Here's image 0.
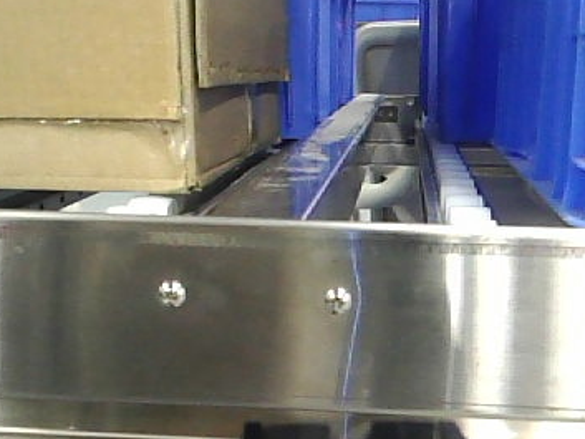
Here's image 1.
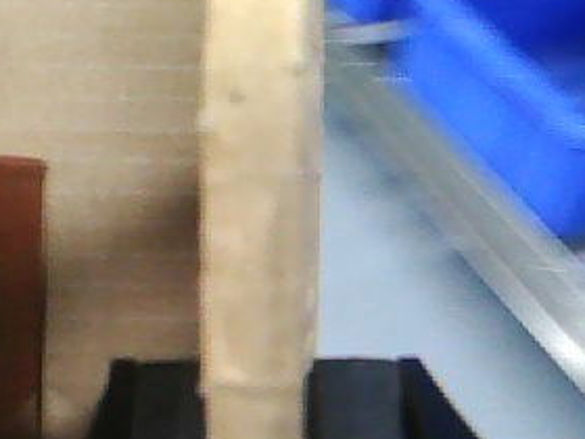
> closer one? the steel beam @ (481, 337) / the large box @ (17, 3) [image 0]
the steel beam
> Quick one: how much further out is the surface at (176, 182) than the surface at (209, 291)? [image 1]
17.8 centimetres
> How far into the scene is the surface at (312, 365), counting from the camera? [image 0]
28.9 centimetres
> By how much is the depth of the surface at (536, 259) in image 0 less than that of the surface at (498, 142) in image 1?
83.1 centimetres
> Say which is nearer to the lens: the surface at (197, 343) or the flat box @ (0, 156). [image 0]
the surface at (197, 343)
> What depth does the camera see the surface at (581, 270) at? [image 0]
26.5 centimetres
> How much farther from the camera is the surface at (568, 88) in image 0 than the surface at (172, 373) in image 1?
28.8 centimetres
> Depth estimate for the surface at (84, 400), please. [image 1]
24.8 centimetres
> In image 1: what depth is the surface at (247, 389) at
8.2 centimetres
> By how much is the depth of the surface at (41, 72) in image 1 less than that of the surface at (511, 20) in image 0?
35.0 centimetres
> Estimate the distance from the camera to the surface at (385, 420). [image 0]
28.8 centimetres
